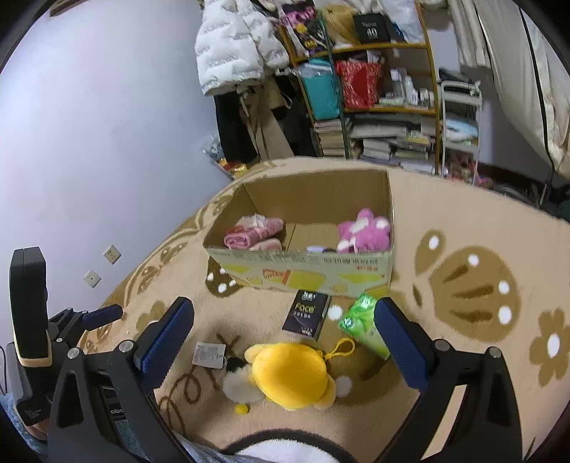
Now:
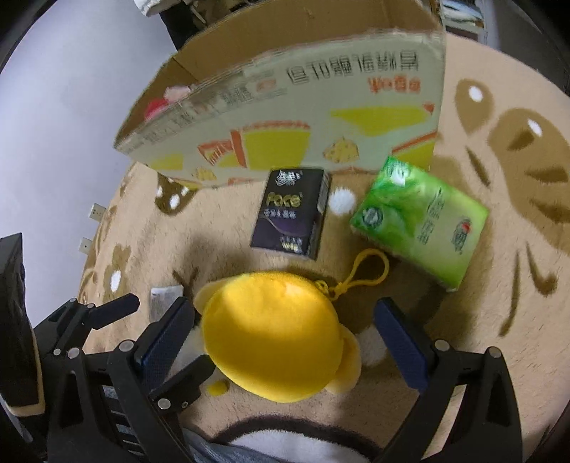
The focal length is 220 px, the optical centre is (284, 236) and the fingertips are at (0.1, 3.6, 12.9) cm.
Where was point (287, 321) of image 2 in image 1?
[300, 366]
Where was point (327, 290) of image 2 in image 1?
[322, 355]
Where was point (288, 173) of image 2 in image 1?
[309, 294]
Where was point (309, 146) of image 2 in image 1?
[323, 284]
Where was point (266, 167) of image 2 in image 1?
[296, 287]
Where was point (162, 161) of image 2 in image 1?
[233, 266]
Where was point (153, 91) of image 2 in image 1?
[228, 210]
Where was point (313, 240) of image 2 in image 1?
[317, 330]
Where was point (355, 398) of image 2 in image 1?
[331, 415]
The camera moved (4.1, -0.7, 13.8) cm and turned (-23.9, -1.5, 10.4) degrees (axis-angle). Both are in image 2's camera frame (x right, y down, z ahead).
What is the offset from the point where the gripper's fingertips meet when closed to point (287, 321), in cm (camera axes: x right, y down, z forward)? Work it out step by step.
Same point in image 1: (300, 366)
Lens distortion: too large to triangulate
Estimated depth ~ 11.7 cm
Right of the camera ~ 0.2 cm
Down from the camera ~ 4.8 cm
From the fingertips = (right, down, depth) - fingertips = (0.2, 4.8, 11.7) - (0.1, 3.6, 12.9) = (0.1, 1.2, -1.2) cm
Would closing now pinch that exact spot? yes
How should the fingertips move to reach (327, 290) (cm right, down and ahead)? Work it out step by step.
Same point in image 1: (322, 355)
Lens distortion: too large to triangulate
Estimated depth ~ 13.4 cm
Right of the camera = (x - centre x) * depth / focal length = (327 - 284) * 13.4 / 220 = 2.6 cm
Down from the camera = (y - centre y) * depth / focal length = (290 - 236) * 13.4 / 220 = 3.3 cm
From the fingertips = (right, down, depth) - fingertips = (2.6, 3.3, 13.4) - (0.1, 3.6, 12.9) = (2.5, -0.3, 0.5) cm
Would closing now pinch that exact spot? maybe
